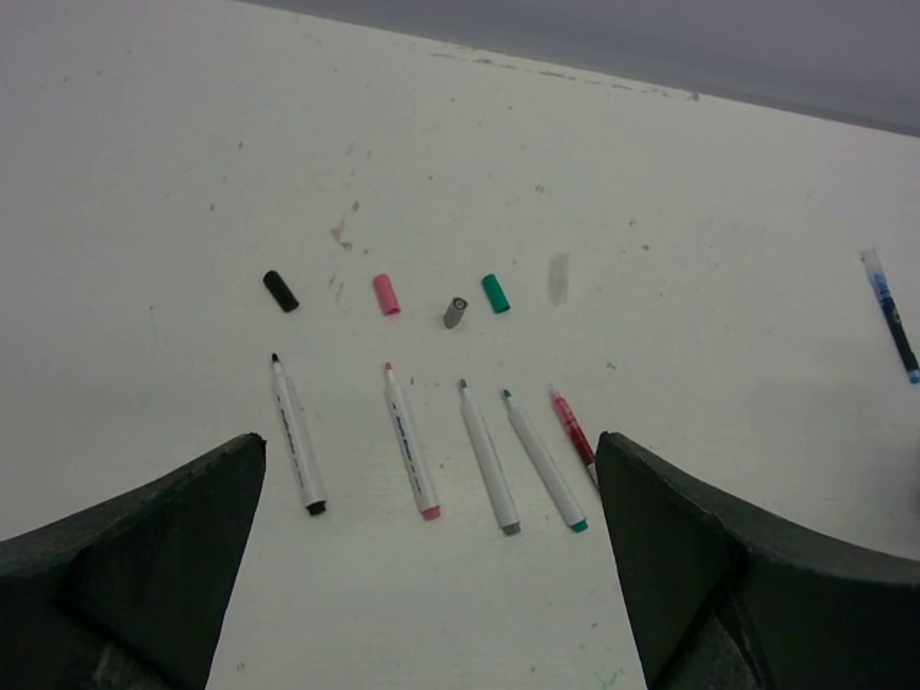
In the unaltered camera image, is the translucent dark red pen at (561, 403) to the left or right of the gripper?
right
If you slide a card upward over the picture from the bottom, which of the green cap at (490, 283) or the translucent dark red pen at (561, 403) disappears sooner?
the translucent dark red pen
